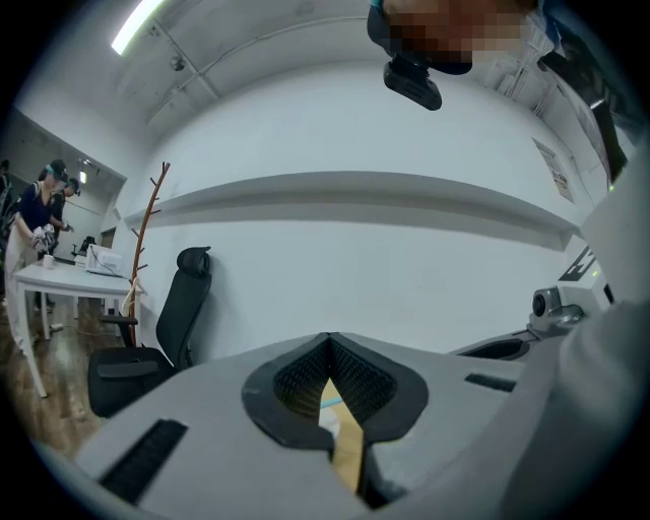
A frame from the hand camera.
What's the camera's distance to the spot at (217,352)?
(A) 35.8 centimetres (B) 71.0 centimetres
B
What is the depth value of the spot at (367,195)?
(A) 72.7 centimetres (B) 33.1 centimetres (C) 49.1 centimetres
A
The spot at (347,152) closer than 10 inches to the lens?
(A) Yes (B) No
B
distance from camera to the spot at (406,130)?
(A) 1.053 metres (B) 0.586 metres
B
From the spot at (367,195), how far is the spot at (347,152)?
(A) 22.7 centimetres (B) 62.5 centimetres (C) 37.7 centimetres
A
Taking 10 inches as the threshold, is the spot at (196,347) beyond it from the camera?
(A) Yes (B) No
A
